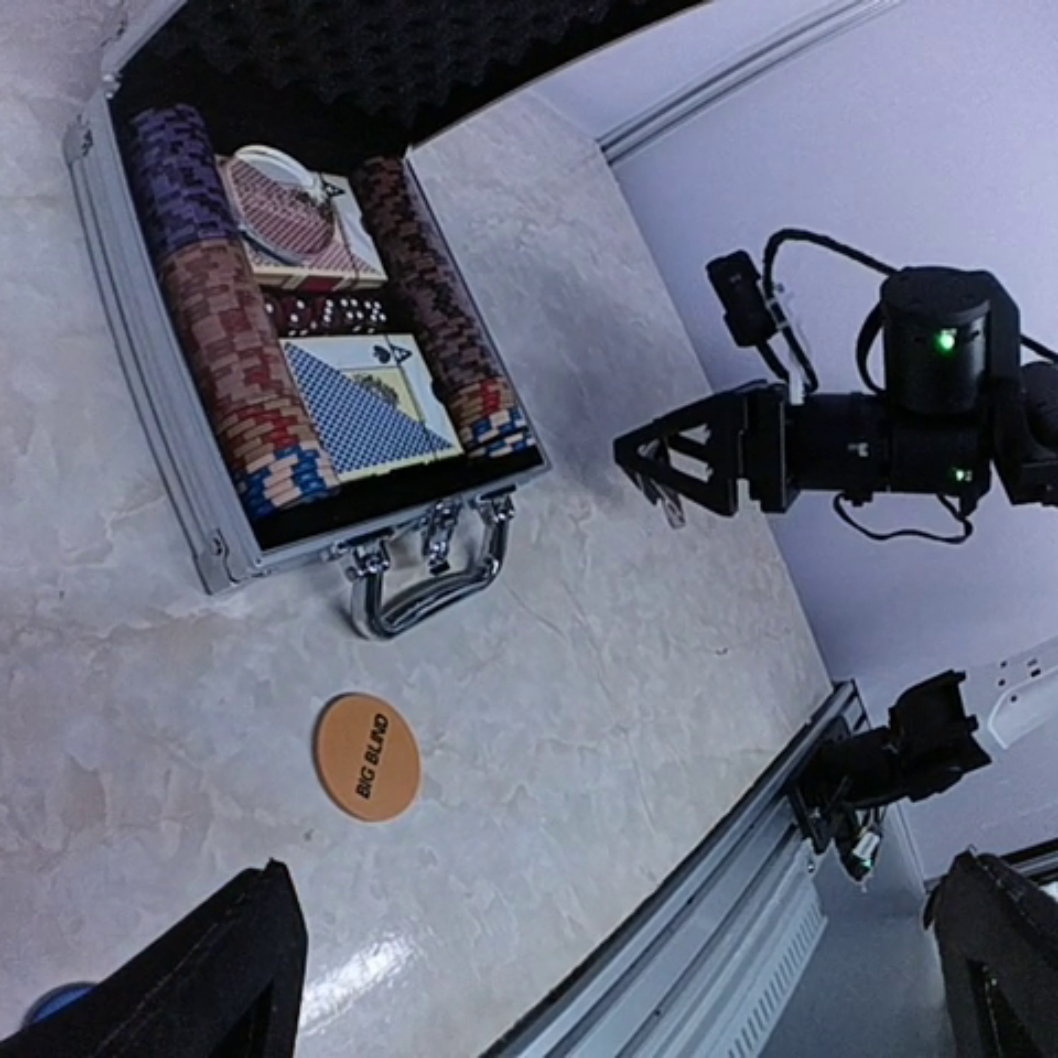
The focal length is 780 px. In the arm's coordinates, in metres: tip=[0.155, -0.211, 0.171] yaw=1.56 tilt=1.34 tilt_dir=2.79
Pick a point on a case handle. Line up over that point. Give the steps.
Case handle: at (426, 578)
Where the gripper would land: (128, 945)
Error right in the image ≈ 0.090 m
Error up in the image ≈ 0.185 m
Image right, in the arm's axes = (cos(yaw), sin(yaw)) = (cos(1.56), sin(1.56)) = (0.011, 1.000)
Image up, in the arm's axes = (-sin(yaw), cos(yaw)) = (-1.000, 0.011)
Move = error right · image right + error up · image up = 0.090 · (0.011, 1.000) + 0.185 · (-1.000, 0.011) = (-0.184, 0.092) m
New position = tip + move = (0.155, -0.211) + (-0.184, 0.092) = (-0.029, -0.119) m
Distance to move = √((-0.184)² + 0.092²) = 0.206 m
Lined up to begin with (within 0.02 m)? 0.206 ≥ 0.02, so no
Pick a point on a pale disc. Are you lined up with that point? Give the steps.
Pale disc: at (270, 168)
Where the gripper would land: (128, 945)
Error right in the image ≈ -0.072 m (measured parallel to the ground, though from here the point appears right of the landing spot)
Error up in the image ≈ 0.295 m
Image right, in the arm's axes = (cos(yaw), sin(yaw)) = (cos(1.56), sin(1.56)) = (0.011, 1.000)
Image up, in the arm's axes = (-sin(yaw), cos(yaw)) = (-1.000, 0.011)
Move = error right · image right + error up · image up = -0.072 · (0.011, 1.000) + 0.295 · (-1.000, 0.011) = (-0.296, -0.069) m
New position = tip + move = (0.155, -0.211) + (-0.296, -0.069) = (-0.141, -0.280) m
Distance to move = √((-0.296)² + (-0.069)²) = 0.304 m
Lined up (within 0.02 m)? 0.304 ≥ 0.02, so no
